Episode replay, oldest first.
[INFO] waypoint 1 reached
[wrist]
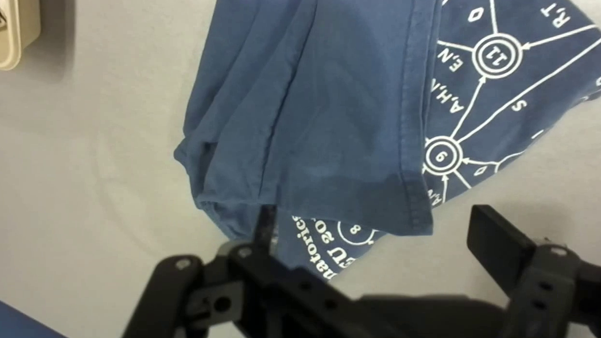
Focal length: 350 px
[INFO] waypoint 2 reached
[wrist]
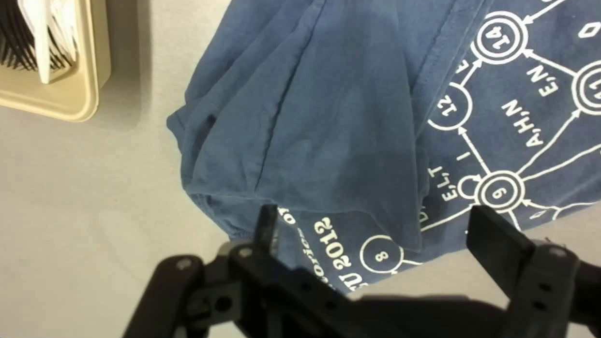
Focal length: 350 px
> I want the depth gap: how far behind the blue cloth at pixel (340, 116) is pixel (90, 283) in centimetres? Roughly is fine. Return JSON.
{"result_cm": 20}
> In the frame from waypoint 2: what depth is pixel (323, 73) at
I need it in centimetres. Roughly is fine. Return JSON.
{"result_cm": 23}
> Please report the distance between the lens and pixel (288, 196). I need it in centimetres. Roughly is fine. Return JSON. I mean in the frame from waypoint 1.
{"result_cm": 29}
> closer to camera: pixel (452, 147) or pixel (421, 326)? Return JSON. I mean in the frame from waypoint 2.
{"result": "pixel (421, 326)"}
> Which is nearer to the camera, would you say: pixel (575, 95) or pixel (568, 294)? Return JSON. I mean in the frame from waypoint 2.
{"result": "pixel (568, 294)"}
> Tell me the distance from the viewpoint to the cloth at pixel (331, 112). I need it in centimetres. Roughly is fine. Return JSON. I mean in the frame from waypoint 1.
{"result_cm": 27}
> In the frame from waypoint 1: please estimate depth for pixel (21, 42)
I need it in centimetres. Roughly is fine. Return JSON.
{"result_cm": 32}
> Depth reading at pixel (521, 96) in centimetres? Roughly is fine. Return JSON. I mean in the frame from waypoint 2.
{"result_cm": 20}
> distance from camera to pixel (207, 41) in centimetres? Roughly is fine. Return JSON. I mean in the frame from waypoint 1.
{"result_cm": 30}
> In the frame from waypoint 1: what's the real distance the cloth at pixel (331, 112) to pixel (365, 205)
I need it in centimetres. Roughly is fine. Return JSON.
{"result_cm": 8}
